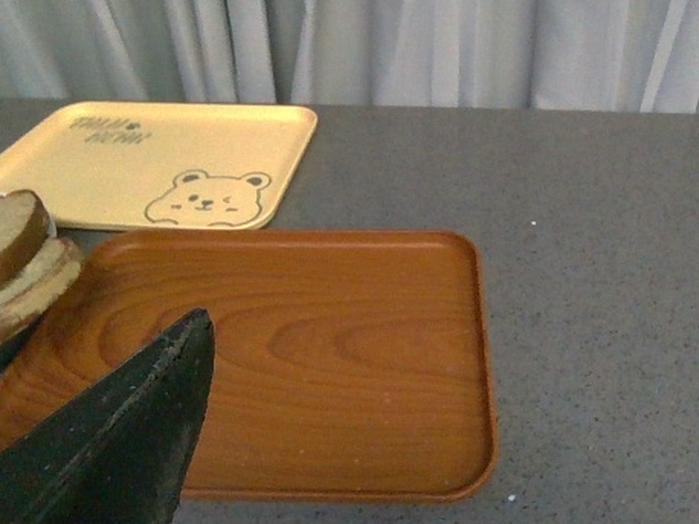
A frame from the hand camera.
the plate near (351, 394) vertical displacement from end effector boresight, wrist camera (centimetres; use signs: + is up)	-23
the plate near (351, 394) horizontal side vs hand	left
